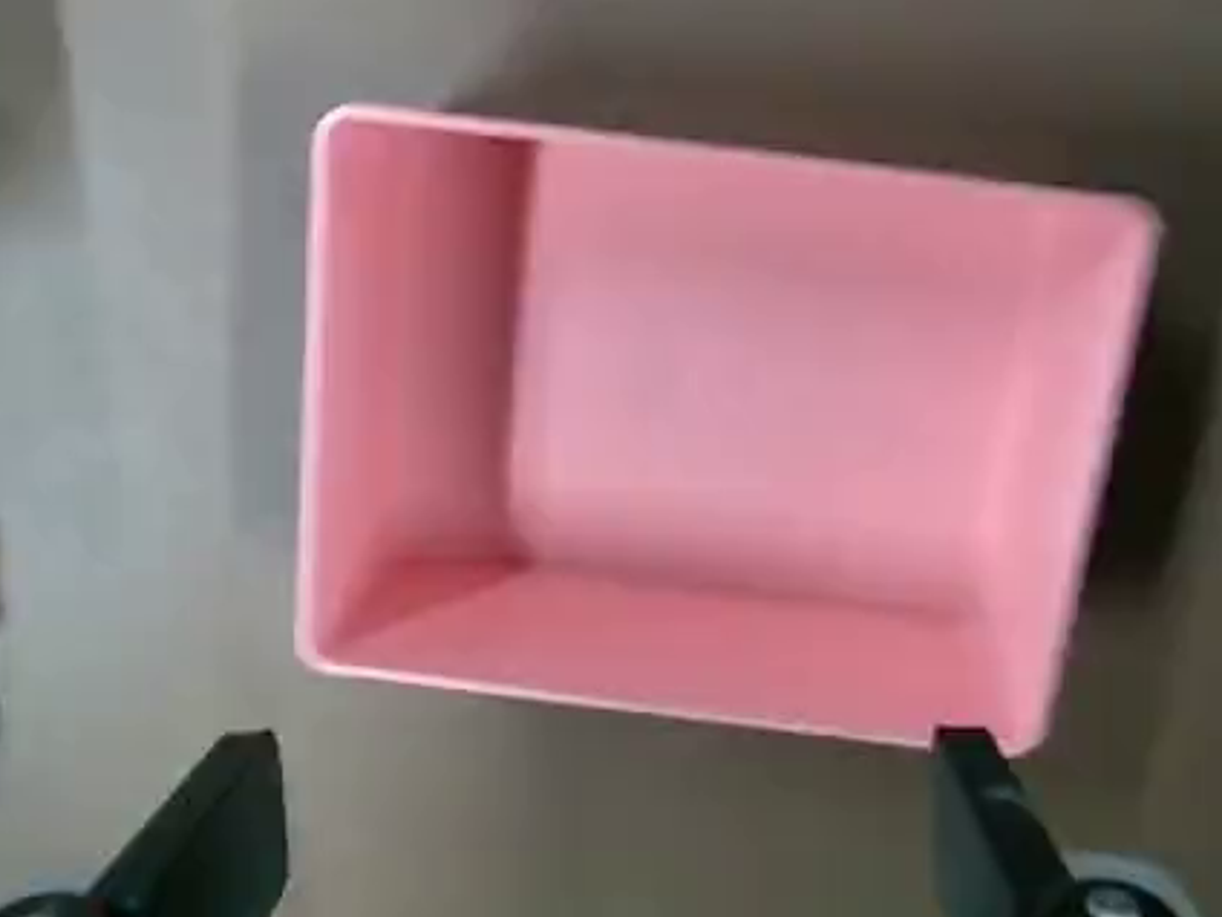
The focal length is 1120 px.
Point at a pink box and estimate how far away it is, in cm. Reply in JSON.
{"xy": [690, 431], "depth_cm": 55.0}
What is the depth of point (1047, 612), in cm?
49.3
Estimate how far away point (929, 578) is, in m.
0.563
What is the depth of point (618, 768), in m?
0.599
